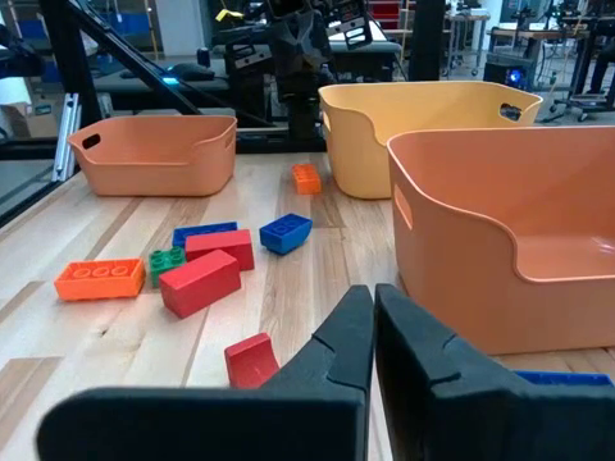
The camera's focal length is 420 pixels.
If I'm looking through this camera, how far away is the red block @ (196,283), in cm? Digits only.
33

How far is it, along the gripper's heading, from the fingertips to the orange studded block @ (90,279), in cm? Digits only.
21

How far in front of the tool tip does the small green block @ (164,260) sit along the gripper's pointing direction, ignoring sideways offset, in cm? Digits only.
25

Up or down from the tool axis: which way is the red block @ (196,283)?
down

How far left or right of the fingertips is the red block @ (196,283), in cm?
left by 12

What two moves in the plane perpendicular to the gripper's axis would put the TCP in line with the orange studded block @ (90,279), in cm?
left by 21, down by 10

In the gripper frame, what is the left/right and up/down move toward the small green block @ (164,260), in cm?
left by 16, down by 10

